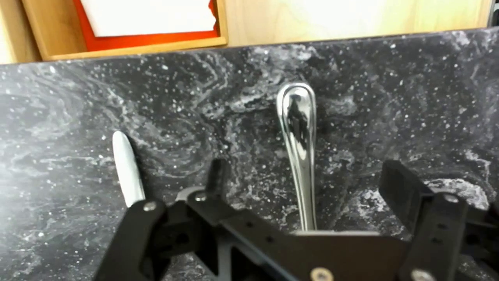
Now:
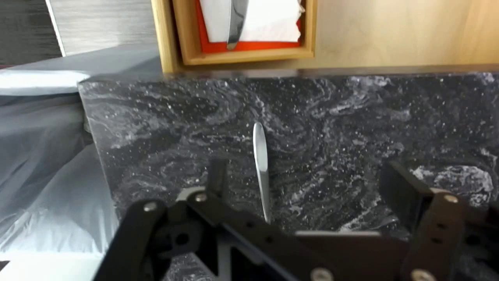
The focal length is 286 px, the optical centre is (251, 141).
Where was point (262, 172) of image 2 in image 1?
hidden
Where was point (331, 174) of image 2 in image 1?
[252, 207]
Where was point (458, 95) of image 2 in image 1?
[420, 69]
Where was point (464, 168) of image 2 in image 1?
[445, 182]
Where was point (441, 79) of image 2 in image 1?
[392, 45]
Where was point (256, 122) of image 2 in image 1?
[116, 131]
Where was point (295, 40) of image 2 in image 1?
[210, 29]
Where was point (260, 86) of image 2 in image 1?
[110, 70]
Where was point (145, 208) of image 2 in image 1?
on the gripper
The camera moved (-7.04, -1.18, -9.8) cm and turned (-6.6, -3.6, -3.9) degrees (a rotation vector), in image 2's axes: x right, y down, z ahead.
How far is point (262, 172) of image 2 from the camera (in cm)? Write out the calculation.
Same point in image 1: hidden, so can't triangulate
Depth ≈ 28.0 cm
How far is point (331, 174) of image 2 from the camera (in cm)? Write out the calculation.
Same point in image 1: (252, 207)
Lens distortion: small
Without the rotation = (252, 207) rotated by (6.6, 3.6, 3.9) degrees = (266, 174)
Parallax in x = 266 - 331 = -65 px
Pixels from centre = 266 - 251 = 15 px
Depth = (focal length · move right - pixels from centre · move ahead) / parallax = (286 · (-7.04) - 15 · (-9.8)) / (-65) = (-2013.44 - (-147)) / (-65) = -1866.44 / (-65) = 28.7 cm
